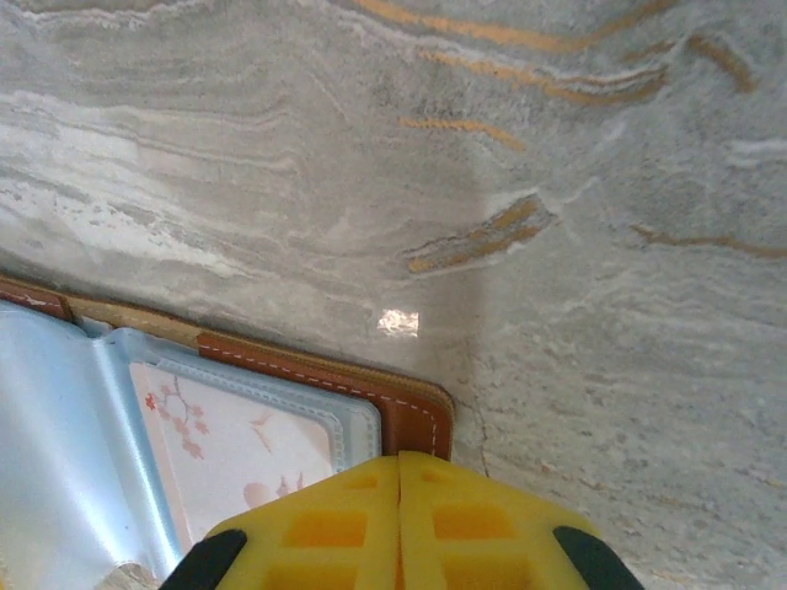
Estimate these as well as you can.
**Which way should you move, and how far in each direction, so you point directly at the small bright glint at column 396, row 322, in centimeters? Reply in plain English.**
Adjust 0.1cm to the left and 3.2cm up.

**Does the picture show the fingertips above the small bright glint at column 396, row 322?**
No.

